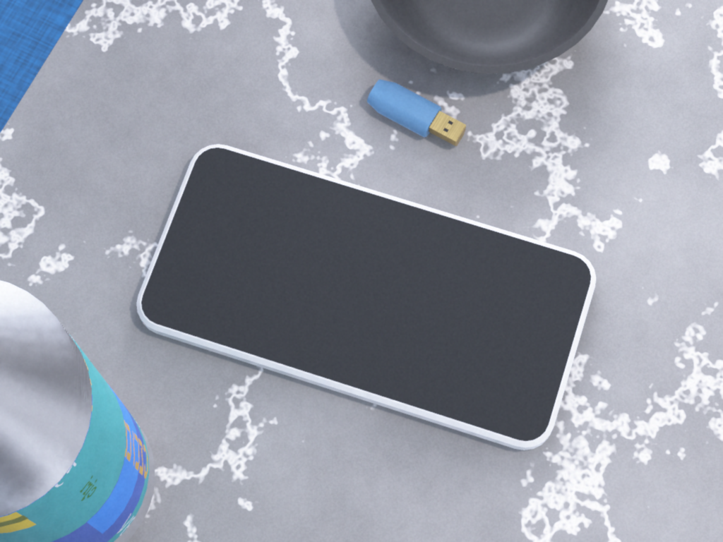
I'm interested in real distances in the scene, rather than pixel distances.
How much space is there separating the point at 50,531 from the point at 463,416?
15.6 centimetres

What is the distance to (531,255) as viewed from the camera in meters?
0.54

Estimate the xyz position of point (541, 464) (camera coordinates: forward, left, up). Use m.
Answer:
(0.521, -0.065, -0.070)

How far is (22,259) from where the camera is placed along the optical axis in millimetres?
546

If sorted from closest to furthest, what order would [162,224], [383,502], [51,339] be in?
[51,339]
[383,502]
[162,224]

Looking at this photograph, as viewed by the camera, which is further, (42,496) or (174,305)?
(174,305)

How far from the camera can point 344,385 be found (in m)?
0.52

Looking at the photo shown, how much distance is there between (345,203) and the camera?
0.54 m

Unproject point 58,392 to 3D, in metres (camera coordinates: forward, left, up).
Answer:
(0.378, 0.079, -0.032)

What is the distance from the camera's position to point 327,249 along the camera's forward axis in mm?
538

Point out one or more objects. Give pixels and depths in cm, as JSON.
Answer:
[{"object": "plug", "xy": [414, 112], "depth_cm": 55.2}]

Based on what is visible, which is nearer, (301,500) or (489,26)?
(301,500)

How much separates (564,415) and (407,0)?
0.17 m

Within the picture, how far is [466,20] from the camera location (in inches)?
22.46

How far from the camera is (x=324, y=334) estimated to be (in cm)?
52.8

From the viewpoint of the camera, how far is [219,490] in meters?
0.52

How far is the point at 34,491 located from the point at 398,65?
250mm

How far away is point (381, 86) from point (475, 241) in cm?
7.2
